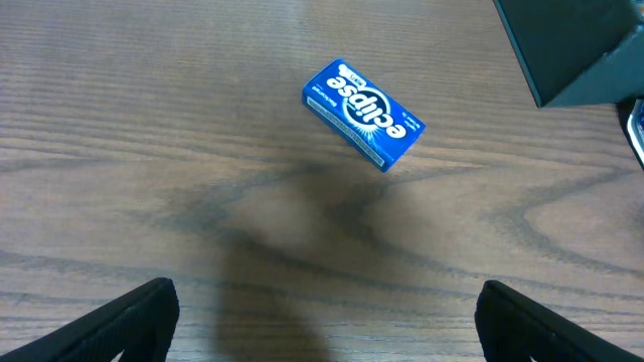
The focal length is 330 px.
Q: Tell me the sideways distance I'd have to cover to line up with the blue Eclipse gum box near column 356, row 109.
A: 2.1 cm to the right
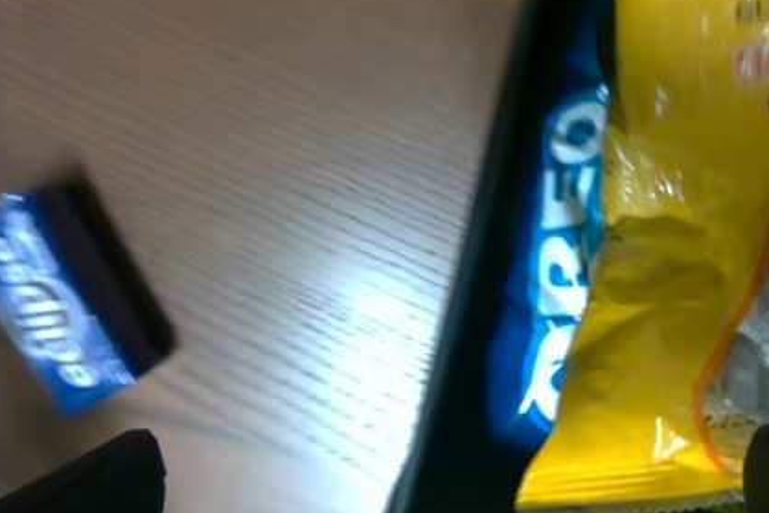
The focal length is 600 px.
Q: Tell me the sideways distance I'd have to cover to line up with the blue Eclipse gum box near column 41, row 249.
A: 13.8 cm to the left
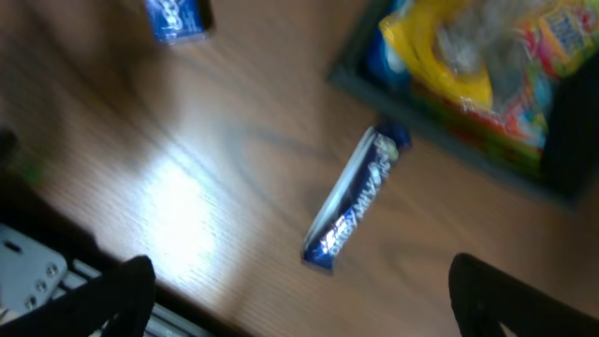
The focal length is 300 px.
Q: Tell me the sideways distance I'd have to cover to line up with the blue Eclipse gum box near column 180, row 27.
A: 9.1 cm to the left
